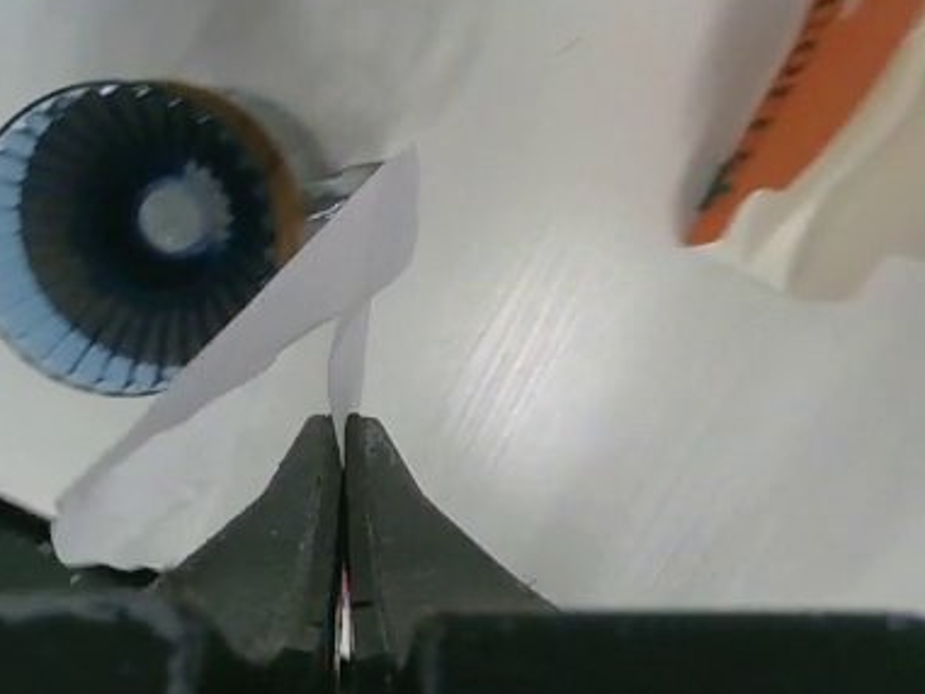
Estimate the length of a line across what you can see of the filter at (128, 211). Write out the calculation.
Actual size ≈ 10.9 cm
Endpoints: (3, 337), (234, 106)
Apparent size = √((234 − 3)² + (337 − 106)²) = 327 px
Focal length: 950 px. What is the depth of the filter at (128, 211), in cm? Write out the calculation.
Depth = focal length × actual size / apparent size = 950 × 10.9 / 327 = 31.7 cm
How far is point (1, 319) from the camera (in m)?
0.286
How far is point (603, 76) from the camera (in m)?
0.417
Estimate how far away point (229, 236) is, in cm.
34.1
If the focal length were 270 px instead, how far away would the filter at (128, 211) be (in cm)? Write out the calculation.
Depth = focal length × actual size / apparent size = 270 × 10.9 / 327 = 9.0 cm
